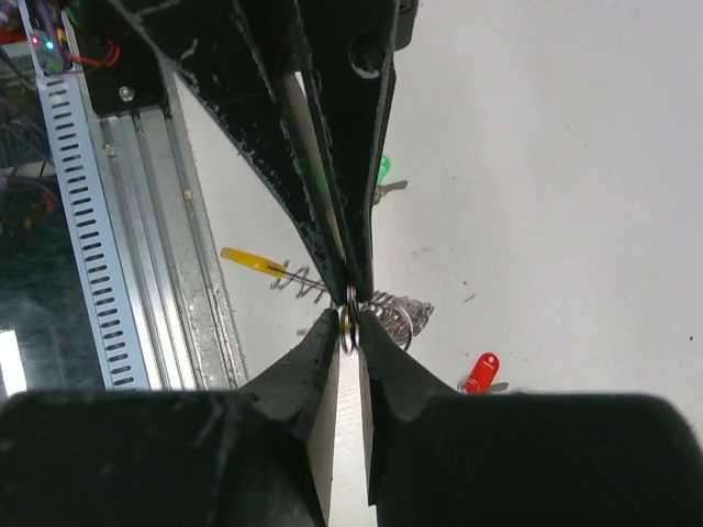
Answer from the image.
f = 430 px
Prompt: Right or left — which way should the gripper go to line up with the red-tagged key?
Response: Right.

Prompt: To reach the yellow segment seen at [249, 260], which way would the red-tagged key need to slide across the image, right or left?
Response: Left.

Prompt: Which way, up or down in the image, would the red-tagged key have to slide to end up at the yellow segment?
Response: Up.

